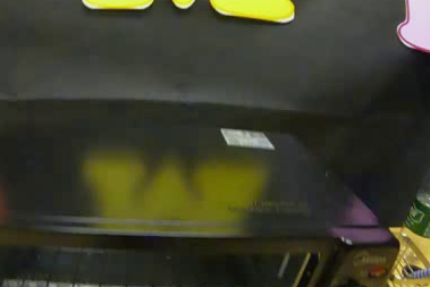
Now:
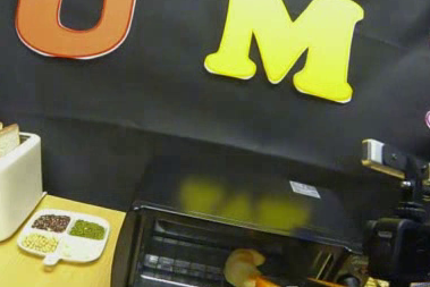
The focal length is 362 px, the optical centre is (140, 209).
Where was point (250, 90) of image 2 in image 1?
[152, 22]
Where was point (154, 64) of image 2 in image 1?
[19, 13]
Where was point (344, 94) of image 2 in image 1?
[284, 11]
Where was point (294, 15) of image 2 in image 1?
out of view
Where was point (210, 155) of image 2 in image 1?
[111, 119]
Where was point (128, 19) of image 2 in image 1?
out of view
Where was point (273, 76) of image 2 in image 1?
out of view
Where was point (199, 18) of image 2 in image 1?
out of view
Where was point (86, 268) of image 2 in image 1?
out of view
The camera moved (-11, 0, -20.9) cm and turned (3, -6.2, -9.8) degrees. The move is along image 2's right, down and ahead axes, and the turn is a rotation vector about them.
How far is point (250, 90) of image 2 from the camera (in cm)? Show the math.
Same point in image 1: (152, 22)
Lens distortion: too large to triangulate
Estimated depth ≈ 69.1 cm
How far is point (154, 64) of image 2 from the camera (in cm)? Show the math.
Same point in image 1: (19, 13)
Lens distortion: too large to triangulate
Estimated depth ≈ 69.4 cm
